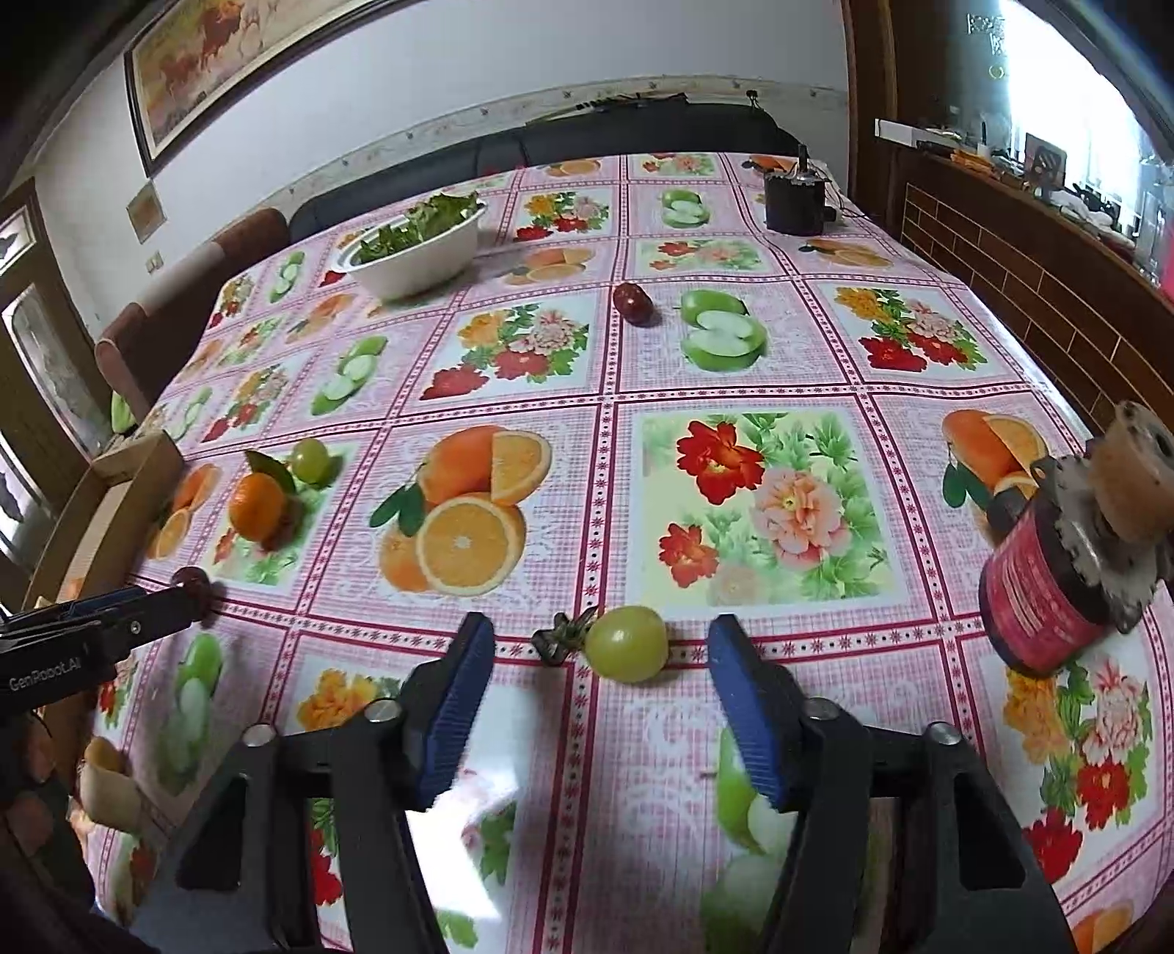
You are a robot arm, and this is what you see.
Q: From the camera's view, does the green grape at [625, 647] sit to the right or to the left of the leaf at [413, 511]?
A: Right
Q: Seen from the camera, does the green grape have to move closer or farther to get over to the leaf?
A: Farther
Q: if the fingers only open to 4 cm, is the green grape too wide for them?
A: Nope
